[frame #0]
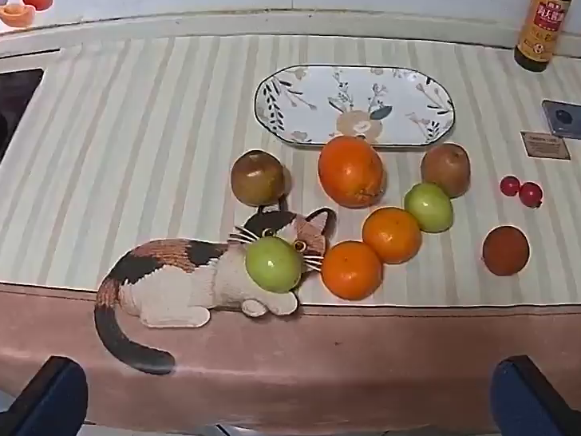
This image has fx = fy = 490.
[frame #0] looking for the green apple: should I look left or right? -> right
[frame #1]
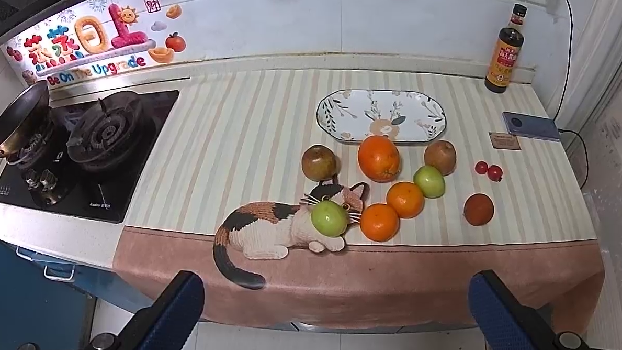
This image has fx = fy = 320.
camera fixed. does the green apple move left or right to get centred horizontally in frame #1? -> left
